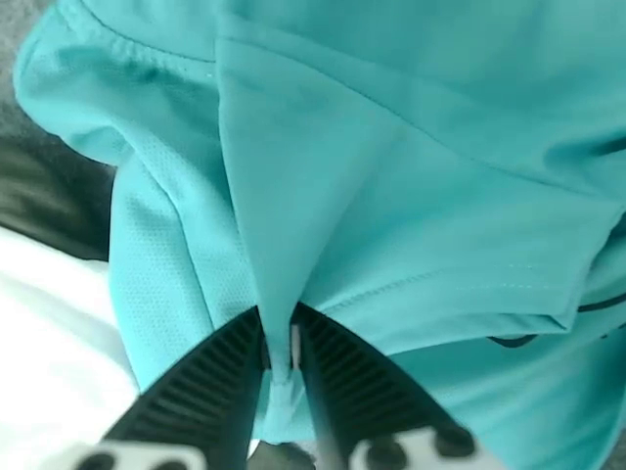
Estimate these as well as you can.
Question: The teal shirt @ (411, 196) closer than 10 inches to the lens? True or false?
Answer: True

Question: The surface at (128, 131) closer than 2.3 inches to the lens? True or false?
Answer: False

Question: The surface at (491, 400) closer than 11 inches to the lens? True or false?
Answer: True

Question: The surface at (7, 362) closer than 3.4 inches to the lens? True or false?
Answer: False

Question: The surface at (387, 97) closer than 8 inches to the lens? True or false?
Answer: True

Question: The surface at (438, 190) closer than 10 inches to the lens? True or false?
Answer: True

